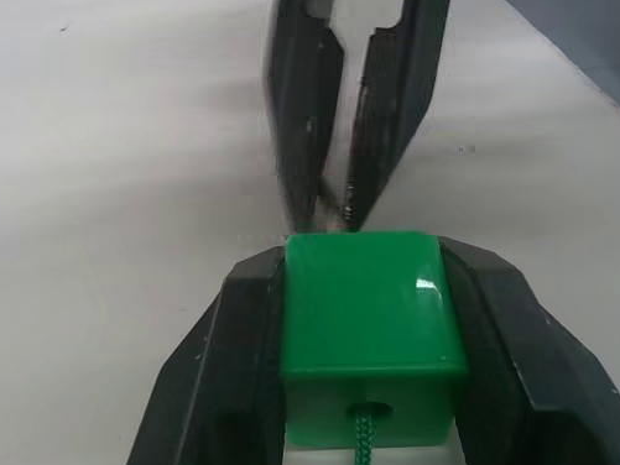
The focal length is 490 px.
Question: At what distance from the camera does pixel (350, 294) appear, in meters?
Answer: 0.080 m

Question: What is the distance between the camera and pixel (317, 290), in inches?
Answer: 3.2 in

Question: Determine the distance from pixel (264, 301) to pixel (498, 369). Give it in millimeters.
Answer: 34 mm

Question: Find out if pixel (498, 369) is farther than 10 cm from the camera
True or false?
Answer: False

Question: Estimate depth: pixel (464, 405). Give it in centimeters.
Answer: 7.4 cm

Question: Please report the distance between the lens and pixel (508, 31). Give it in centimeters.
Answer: 19.5 cm

